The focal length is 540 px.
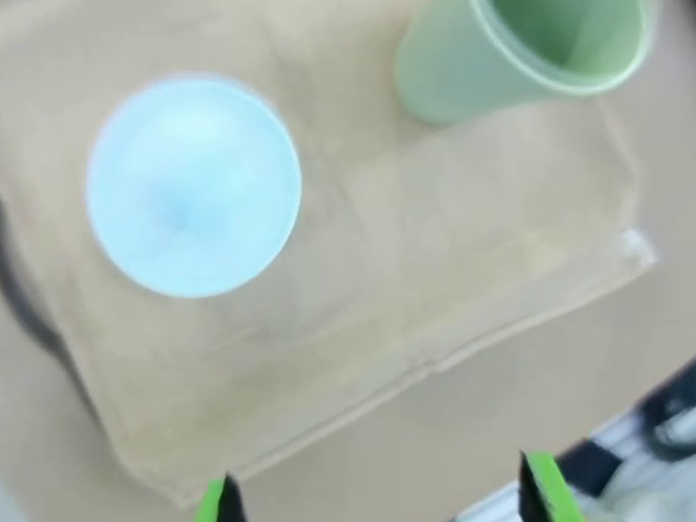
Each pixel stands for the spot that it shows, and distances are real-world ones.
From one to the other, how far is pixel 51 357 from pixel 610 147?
426 millimetres

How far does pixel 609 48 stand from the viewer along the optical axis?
21.6 cm

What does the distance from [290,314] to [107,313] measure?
115 mm

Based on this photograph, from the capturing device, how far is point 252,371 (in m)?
0.331

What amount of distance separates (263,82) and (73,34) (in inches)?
5.01

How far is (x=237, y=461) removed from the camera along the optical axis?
1.112 feet

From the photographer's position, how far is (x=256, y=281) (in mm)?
326

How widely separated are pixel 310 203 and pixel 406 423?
16.9 cm

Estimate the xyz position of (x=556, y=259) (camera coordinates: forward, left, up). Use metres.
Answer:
(0.373, -0.152, 0.002)

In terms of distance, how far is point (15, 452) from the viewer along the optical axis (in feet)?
0.982

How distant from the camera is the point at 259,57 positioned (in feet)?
1.039

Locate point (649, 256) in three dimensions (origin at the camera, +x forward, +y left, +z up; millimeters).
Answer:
(409, -255, 6)

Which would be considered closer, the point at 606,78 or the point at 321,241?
the point at 606,78

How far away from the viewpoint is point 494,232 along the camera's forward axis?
1.182 ft

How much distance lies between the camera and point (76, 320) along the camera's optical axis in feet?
1.001

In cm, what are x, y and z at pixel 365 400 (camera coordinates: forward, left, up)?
(36.4, -1.2, -9.6)

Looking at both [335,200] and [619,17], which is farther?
[335,200]

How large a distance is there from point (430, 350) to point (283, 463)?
0.419ft

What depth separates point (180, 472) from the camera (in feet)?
1.083

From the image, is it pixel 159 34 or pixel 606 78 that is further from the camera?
pixel 159 34

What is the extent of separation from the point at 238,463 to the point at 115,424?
86 mm
